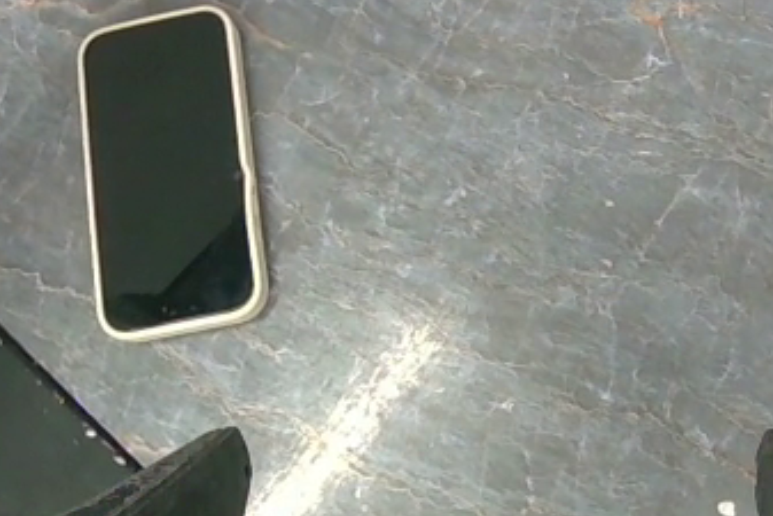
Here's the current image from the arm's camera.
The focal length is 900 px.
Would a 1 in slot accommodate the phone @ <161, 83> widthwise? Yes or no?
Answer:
No
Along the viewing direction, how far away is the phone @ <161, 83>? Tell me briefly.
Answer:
Approximately 16.1 in.
